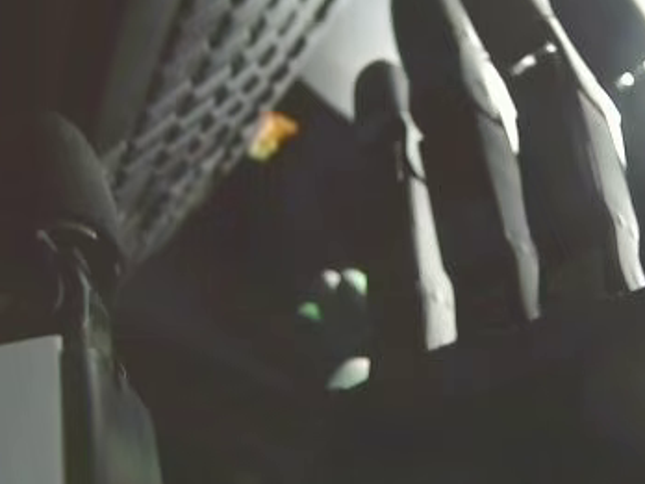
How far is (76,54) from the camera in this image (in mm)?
131

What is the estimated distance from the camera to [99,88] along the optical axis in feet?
0.46

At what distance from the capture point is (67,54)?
0.13m

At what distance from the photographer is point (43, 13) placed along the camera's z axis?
0.12 meters
